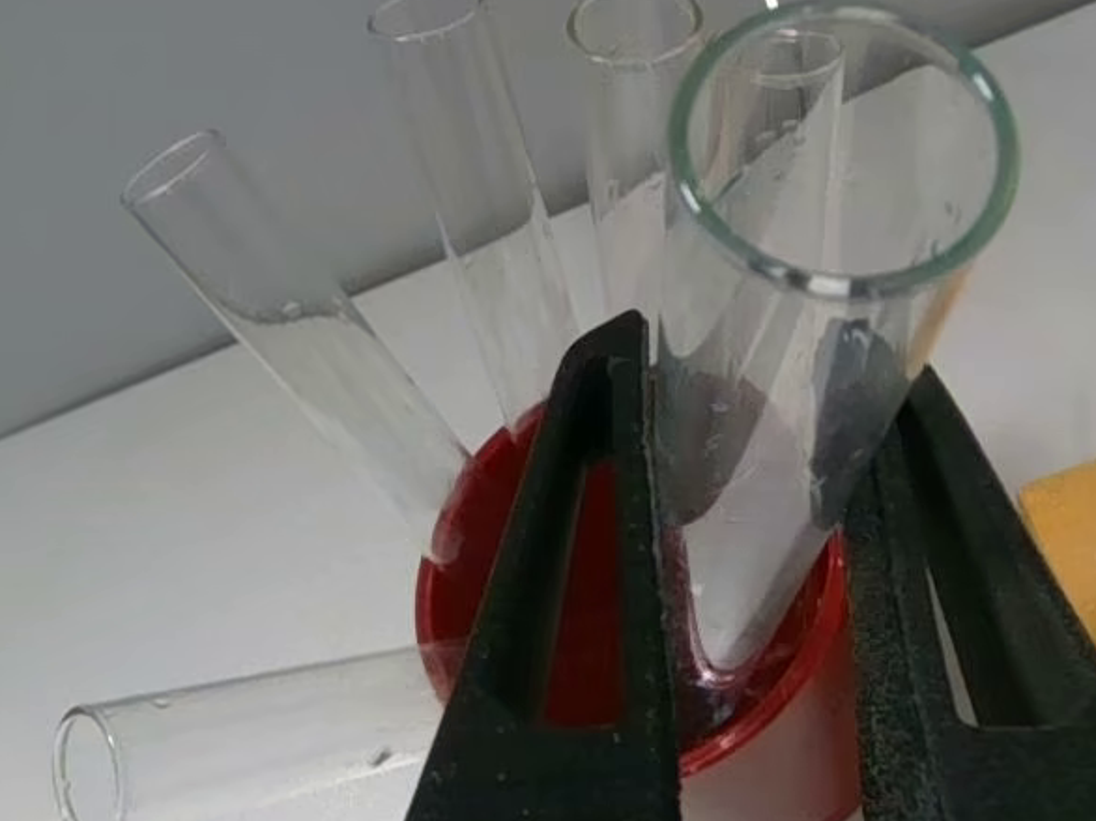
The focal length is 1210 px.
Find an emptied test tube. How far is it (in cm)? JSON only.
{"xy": [432, 32], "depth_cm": 18.0}
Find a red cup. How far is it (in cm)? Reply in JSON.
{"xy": [773, 765], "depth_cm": 20.8}
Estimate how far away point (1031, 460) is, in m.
0.294
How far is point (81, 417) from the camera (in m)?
0.430
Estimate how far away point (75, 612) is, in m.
0.382
